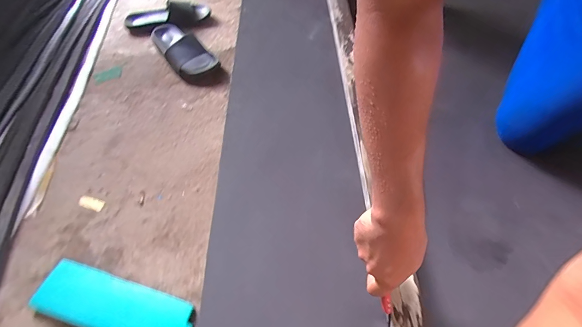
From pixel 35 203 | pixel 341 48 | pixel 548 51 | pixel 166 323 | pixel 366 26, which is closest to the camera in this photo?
pixel 366 26

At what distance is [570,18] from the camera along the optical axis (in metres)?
0.506

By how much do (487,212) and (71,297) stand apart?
756 mm

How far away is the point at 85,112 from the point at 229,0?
1.969ft

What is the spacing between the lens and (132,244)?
584 millimetres

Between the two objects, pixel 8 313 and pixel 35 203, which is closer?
pixel 8 313

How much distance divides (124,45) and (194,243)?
710 millimetres

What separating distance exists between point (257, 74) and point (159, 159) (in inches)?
12.87

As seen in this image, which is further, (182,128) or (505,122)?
(182,128)

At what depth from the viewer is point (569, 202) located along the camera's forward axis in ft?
1.995

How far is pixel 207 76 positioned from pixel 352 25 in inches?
16.27

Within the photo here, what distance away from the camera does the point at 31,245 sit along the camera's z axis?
1.853 feet

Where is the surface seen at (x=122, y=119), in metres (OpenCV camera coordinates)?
(-0.422, -0.109, 0.764)

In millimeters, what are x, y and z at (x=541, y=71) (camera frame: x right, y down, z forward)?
(445, -162, 569)

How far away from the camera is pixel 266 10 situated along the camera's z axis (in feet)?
3.184

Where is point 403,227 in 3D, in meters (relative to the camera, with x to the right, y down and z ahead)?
(0.131, 0.075, 0.365)

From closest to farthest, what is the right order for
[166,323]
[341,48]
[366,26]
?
[366,26], [166,323], [341,48]

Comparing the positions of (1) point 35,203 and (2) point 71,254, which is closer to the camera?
(2) point 71,254

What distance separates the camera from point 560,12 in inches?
20.49

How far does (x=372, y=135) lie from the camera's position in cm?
35.4

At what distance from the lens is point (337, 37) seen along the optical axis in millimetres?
842

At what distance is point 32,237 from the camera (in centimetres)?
57.8

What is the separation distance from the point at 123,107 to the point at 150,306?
20.31 inches
